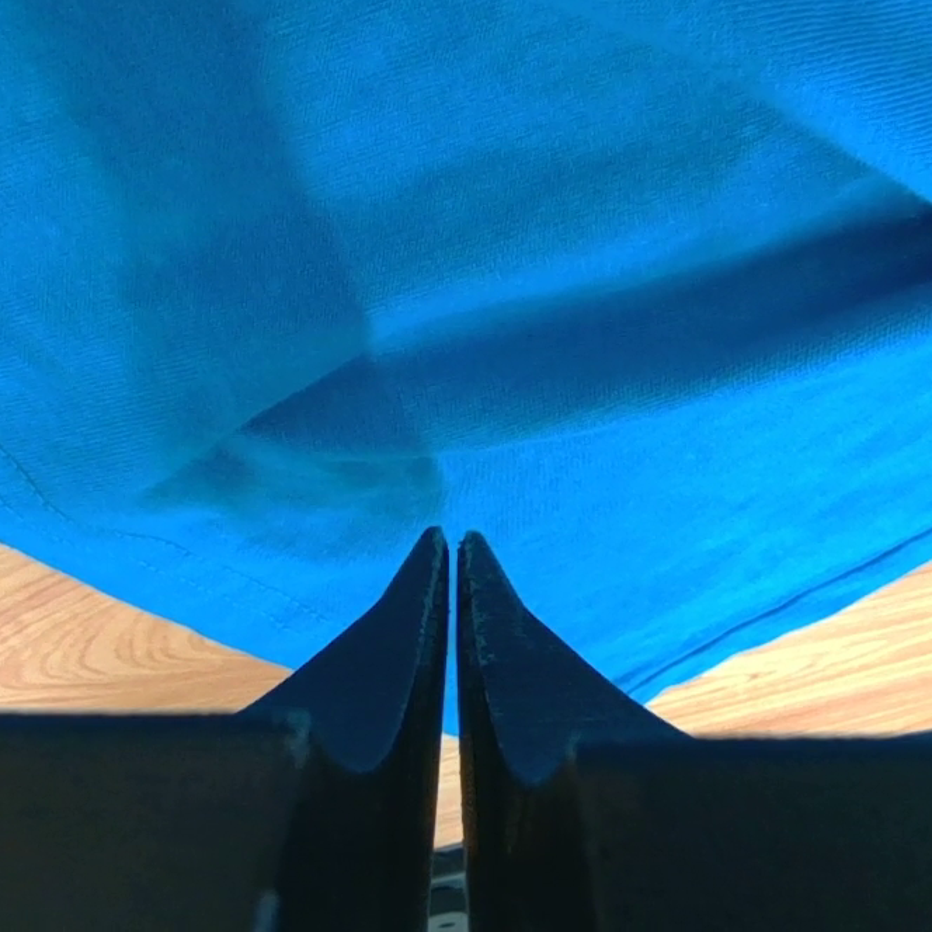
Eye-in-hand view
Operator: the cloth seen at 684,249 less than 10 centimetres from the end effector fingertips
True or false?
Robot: True.
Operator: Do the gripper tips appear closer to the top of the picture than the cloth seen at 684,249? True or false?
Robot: False.
